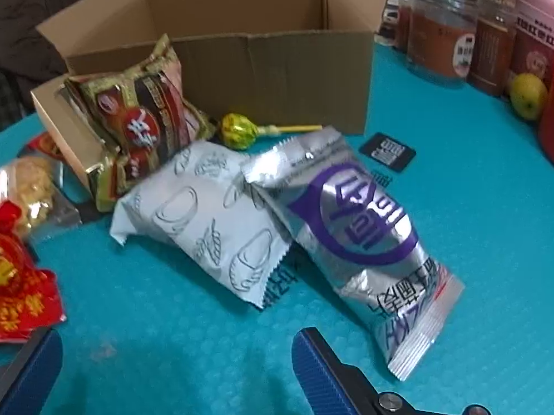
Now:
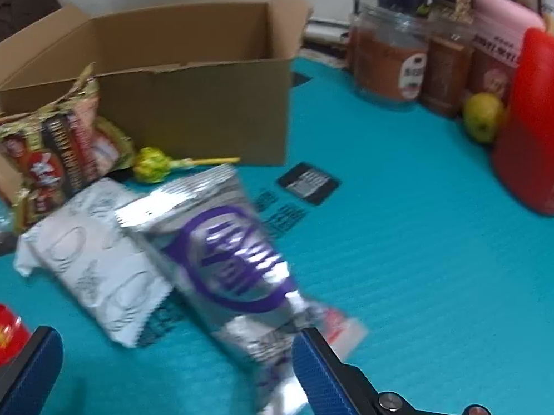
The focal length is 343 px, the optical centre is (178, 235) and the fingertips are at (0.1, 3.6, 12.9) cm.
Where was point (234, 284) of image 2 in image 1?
[362, 237]
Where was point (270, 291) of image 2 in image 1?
[397, 243]
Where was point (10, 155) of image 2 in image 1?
[102, 112]
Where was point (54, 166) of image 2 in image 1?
[150, 125]
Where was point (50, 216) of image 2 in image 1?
[149, 178]
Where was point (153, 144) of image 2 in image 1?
[236, 111]
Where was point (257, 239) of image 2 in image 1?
[381, 194]
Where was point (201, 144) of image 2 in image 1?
[283, 112]
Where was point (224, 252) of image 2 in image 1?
[357, 205]
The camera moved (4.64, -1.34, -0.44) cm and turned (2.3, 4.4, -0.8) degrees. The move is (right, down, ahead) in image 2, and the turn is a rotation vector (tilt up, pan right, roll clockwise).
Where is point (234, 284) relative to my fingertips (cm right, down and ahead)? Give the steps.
In image 1: (362, 237)
Lens distortion: too large to triangulate
Depth ≈ 14.5 cm
Right of the camera = (x - centre x) * depth / focal length = (234 - 178) * 14.5 / 343 = 2.4 cm
Down from the camera = (y - centre y) * depth / focal length = (284 - 235) * 14.5 / 343 = 2.1 cm
Offset = (right, down, depth) - fingertips = (2.4, 2.1, 14.5) - (0.1, 3.6, 12.9) = (2.3, -1.5, 1.6) cm
Is that point where the fingertips would close? no
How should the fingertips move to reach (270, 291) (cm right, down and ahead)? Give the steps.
In image 1: (397, 243)
Lens distortion: too large to triangulate
Depth ≈ 13.7 cm
Right of the camera = (x - centre x) * depth / focal length = (270 - 178) * 13.7 / 343 = 3.7 cm
Down from the camera = (y - centre y) * depth / focal length = (291 - 235) * 13.7 / 343 = 2.2 cm
Offset = (right, down, depth) - fingertips = (3.7, 2.2, 13.7) - (0.1, 3.6, 12.9) = (3.6, -1.4, 0.8) cm
Is that point where the fingertips would close? maybe
